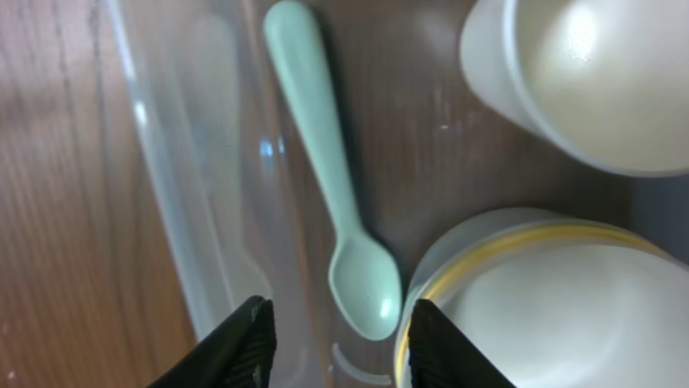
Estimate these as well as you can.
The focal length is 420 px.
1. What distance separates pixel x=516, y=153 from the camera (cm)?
19.9
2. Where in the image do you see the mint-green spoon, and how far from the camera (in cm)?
x=329, y=167, 19.4 centimeters
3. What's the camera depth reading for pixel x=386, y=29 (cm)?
18.3
